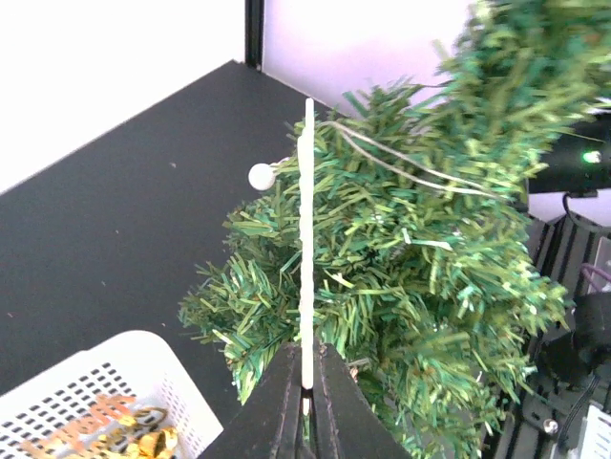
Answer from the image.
Operator: Is the surface at (317, 173) more than 300 mm from where the picture was taken?
[A] No
[B] Yes
Robot: [A]
Operator: I'm trying to tell which is farther from the camera, the surface at (164, 289) or the surface at (130, 87).
[A] the surface at (130, 87)
[B] the surface at (164, 289)
Robot: [A]
Operator: What's the camera's distance to the surface at (71, 282)?
[A] 873 mm
[B] 487 mm
[C] 272 mm
Robot: [B]
Operator: Let me know the depth of the surface at (216, 16).
[A] 2227 mm
[B] 720 mm
[C] 1266 mm
[D] 3917 mm
Robot: [B]
